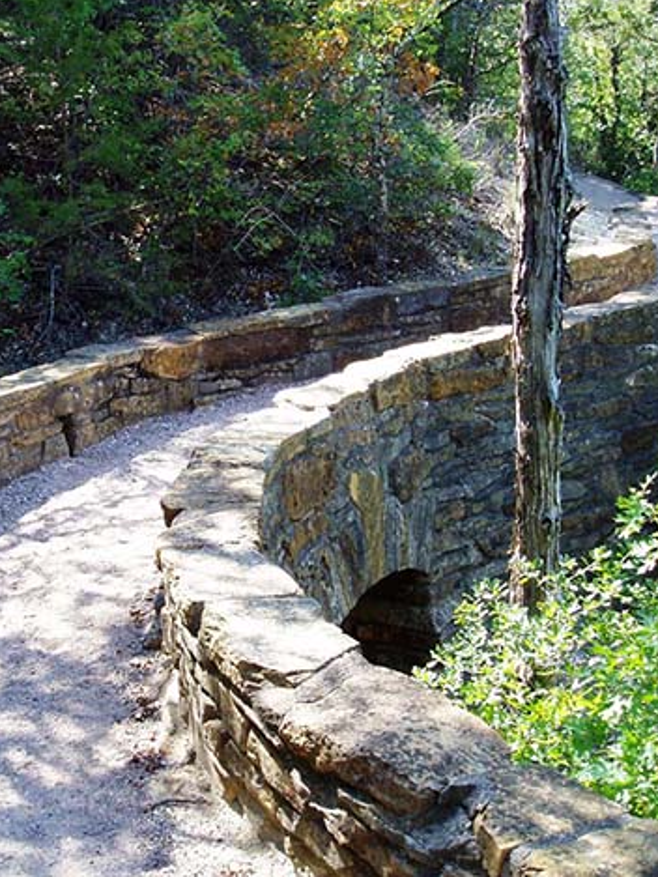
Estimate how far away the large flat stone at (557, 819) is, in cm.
241.0
